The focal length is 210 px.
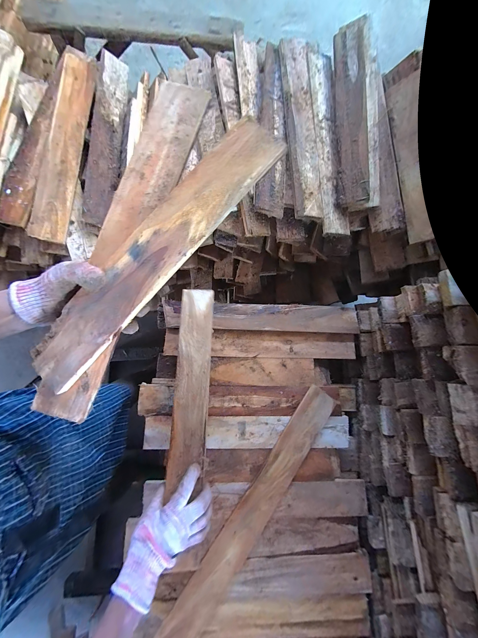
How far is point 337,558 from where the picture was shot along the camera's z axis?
469 mm

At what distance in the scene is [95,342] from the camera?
0.269 metres

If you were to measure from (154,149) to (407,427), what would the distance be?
653 mm

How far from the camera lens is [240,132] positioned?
0.277 metres

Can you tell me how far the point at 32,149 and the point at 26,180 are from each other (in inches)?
3.09

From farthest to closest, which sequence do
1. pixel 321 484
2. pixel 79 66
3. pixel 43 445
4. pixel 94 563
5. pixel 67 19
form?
pixel 67 19 > pixel 94 563 > pixel 79 66 > pixel 321 484 > pixel 43 445

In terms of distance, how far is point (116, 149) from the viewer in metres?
0.585

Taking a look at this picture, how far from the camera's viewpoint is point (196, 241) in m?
0.273

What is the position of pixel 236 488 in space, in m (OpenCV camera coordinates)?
(-0.005, 0.385, 0.483)

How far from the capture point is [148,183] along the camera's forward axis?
0.293 meters

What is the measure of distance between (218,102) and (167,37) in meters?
0.815

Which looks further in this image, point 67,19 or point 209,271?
point 67,19

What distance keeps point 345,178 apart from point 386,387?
0.514 meters

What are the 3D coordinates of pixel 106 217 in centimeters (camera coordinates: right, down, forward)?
(-18.4, -14.1, 29.5)

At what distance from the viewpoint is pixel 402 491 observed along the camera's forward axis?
451mm

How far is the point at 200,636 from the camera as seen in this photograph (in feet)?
1.373

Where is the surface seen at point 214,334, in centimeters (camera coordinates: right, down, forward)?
(-6.4, 3.9, 55.0)

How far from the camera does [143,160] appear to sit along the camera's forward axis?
29.5cm

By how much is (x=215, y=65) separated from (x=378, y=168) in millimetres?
493

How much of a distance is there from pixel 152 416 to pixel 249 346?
0.948ft

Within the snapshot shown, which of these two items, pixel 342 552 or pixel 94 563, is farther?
pixel 94 563

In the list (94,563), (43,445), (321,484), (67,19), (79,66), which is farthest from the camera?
(67,19)

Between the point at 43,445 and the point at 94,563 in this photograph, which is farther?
the point at 94,563
